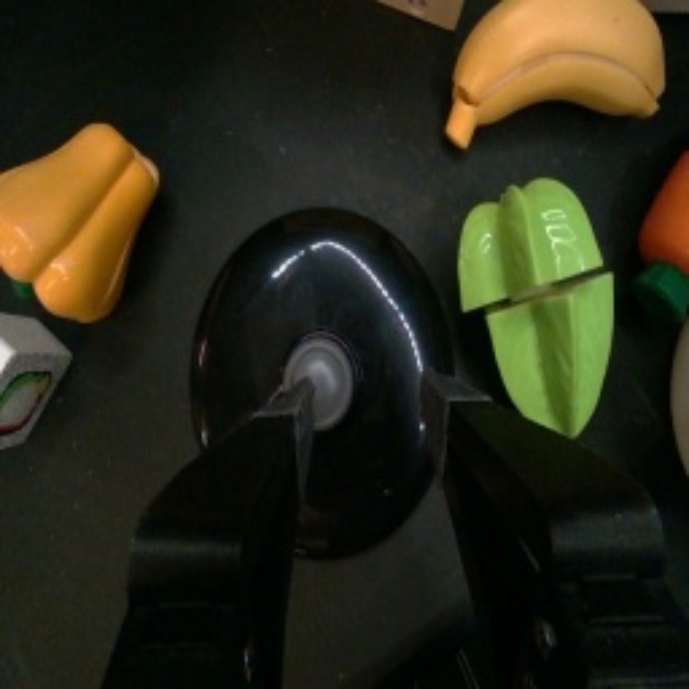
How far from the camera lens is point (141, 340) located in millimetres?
199

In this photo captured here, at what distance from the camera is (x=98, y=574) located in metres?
0.19

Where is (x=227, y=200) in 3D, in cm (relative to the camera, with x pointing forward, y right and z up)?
(20.3, -5.8, 5.1)

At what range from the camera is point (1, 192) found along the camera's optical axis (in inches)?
6.26

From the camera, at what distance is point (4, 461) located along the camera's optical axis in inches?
7.62

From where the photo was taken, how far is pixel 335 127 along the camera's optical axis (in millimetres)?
207

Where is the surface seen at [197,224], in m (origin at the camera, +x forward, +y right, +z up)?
(0.202, -0.071, 0.042)

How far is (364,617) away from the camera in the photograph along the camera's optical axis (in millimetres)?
192

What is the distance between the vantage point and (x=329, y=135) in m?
0.21

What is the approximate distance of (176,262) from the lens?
0.20m

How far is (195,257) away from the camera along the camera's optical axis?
201 millimetres
